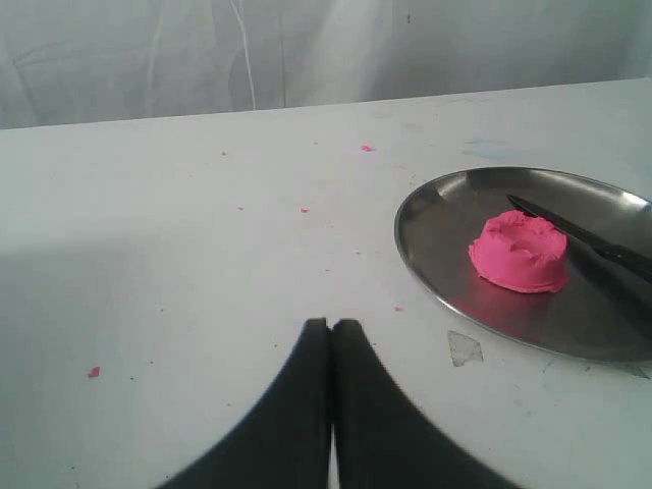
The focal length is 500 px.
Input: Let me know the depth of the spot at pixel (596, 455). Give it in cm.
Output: 28.1 cm
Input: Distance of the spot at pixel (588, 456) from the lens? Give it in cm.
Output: 28.0 cm
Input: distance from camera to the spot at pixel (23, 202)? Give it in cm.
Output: 50.2 cm
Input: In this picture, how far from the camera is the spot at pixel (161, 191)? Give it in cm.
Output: 52.0 cm
